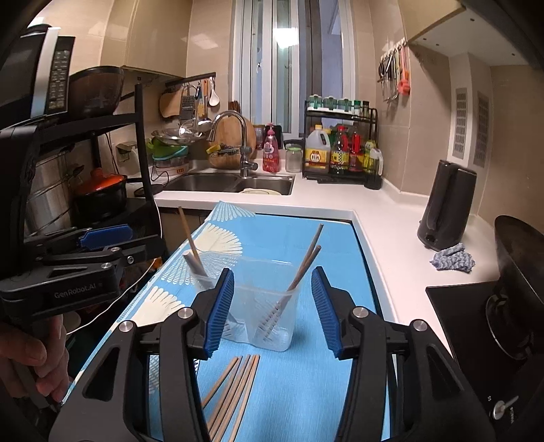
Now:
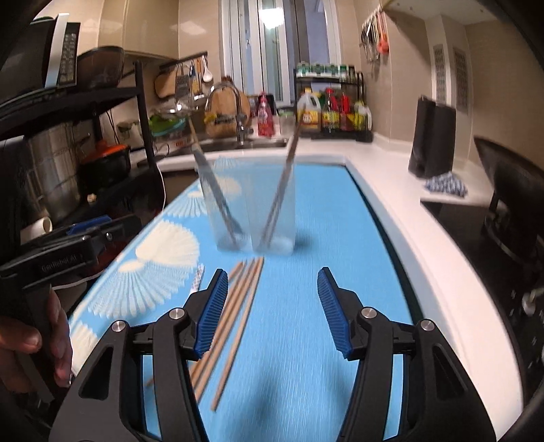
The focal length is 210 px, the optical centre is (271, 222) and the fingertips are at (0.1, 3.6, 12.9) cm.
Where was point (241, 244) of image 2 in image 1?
[236, 332]
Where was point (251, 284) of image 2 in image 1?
[246, 381]
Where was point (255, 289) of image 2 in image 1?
[251, 386]
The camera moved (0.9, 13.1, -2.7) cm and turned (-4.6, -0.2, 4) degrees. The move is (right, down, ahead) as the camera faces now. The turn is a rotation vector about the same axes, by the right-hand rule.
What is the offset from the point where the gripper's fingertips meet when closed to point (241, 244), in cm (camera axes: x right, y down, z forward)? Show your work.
In image 1: (236, 332)
Lens distortion: too large to triangulate
Depth: about 35.5 cm
Right of the camera = (x - centre x) * depth / focal length = (241 - 271) * 35.5 / 210 = -5.1 cm
Down from the camera = (y - centre y) * depth / focal length = (244 - 222) * 35.5 / 210 = 3.7 cm
From the fingertips = (right, down, depth) - fingertips = (-5.1, 3.7, 35.5) - (0.1, 3.6, 12.9) = (-5.2, 0.1, 22.6) cm
Between the fingers? no
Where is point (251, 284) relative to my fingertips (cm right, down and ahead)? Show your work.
In image 1: (246, 381)
Lens distortion: too large to triangulate
Depth: about 28.8 cm
Right of the camera: about -2.9 cm
Down from the camera: about 8.8 cm
From the fingertips = (right, down, depth) - fingertips = (-2.9, 8.8, 28.8) - (0.1, 3.6, 12.9) = (-3.0, 5.2, 15.9) cm
Between the fingers? no
